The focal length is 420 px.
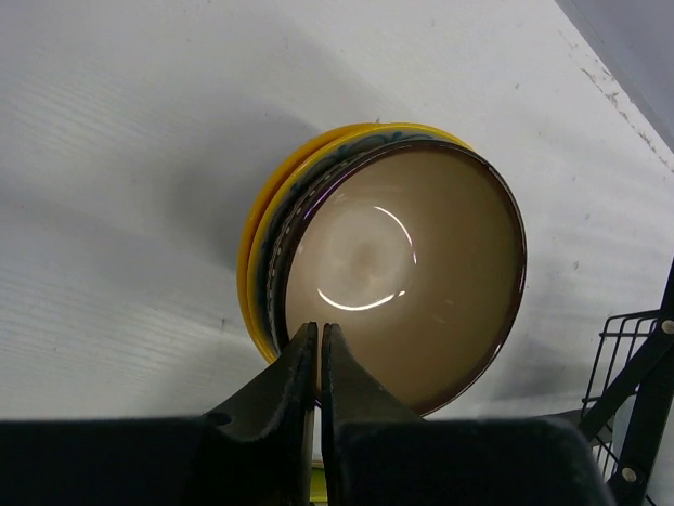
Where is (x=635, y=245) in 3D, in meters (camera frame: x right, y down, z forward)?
(0.310, -0.008, 0.428)

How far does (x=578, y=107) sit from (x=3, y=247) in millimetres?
403

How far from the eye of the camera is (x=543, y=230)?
0.357 meters

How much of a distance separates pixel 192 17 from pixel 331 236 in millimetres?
128

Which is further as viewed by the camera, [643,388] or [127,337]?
[643,388]

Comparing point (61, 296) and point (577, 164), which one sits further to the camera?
point (577, 164)

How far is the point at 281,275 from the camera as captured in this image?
142 millimetres

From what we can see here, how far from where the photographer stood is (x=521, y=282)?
18.7cm

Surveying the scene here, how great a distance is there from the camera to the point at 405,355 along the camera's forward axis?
0.193 meters

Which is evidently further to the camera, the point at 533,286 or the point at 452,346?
the point at 533,286

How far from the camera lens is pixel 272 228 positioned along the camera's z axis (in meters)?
0.152

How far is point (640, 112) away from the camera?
39.1 cm

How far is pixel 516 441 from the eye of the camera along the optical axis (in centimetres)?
3.2

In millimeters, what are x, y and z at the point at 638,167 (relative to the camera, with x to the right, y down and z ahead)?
(297, -84, 405)

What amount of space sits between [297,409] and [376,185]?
119mm

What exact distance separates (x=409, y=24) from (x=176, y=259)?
198mm

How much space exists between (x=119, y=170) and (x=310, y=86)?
11.0 centimetres

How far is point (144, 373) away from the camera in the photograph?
22.5cm

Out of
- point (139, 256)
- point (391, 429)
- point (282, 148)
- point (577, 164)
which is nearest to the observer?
point (391, 429)

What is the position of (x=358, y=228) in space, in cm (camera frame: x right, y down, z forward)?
(1.0, -1.1, 19.0)

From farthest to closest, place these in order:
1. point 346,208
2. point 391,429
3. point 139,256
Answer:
point 139,256
point 346,208
point 391,429

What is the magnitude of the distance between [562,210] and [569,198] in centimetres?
1.3

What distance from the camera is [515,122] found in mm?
319
